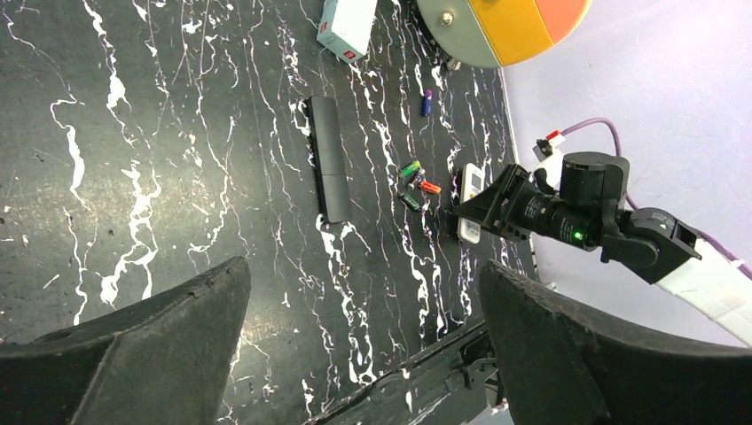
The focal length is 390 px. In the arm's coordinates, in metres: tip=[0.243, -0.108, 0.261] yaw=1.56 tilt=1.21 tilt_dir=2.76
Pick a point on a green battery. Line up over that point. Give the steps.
Green battery: at (413, 167)
Going straight down, the gripper lands at: (161, 273)
Offset right in the image ≈ 0.324 m
Offset up in the image ≈ 0.163 m
Image right, in the arm's axes = (cos(yaw), sin(yaw)) = (cos(1.56), sin(1.56)) = (0.011, 1.000)
Image up, in the arm's axes = (-sin(yaw), cos(yaw)) = (-1.000, 0.011)
Move = offset right * image right + offset up * image up = 0.324 * (0.011, 1.000) + 0.163 * (-1.000, 0.011) = (-0.159, 0.326) m
Target = tip + move = (0.243, -0.108) + (-0.159, 0.326) = (0.084, 0.218) m
Length of the move = sqrt((-0.159)^2 + 0.326^2) = 0.363 m
Already lined up (within 0.02 m)? 0.363 >= 0.02, so no
